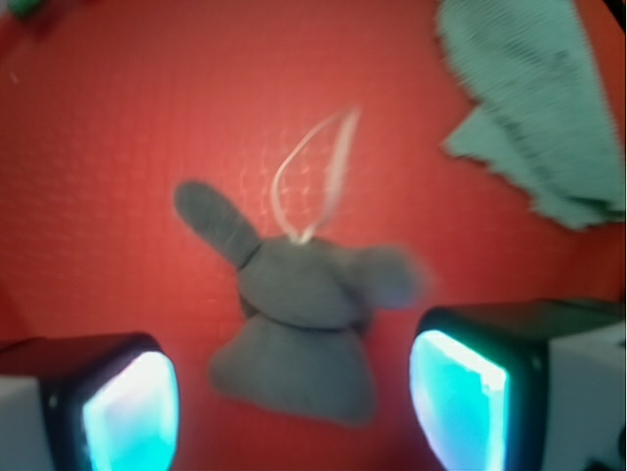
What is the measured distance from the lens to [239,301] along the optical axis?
0.407 feet

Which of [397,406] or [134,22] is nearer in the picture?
[397,406]

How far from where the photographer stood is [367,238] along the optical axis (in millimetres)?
124

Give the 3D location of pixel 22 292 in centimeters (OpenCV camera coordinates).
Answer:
(-12.0, 2.3, 13.1)

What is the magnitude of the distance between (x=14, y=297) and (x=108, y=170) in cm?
7.0

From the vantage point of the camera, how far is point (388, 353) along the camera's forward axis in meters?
0.12

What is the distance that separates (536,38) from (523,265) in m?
0.10

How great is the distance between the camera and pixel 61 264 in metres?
0.13

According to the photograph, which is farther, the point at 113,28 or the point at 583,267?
the point at 113,28

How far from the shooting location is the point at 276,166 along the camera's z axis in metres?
0.13

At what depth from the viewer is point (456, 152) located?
0.12 m

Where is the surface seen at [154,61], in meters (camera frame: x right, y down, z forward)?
(-0.065, -0.081, 0.141)

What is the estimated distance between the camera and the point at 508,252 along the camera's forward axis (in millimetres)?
119

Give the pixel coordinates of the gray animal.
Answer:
[298, 315]

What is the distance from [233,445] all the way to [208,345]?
0.126ft

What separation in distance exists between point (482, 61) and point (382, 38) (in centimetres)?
4.3

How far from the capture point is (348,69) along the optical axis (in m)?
0.13
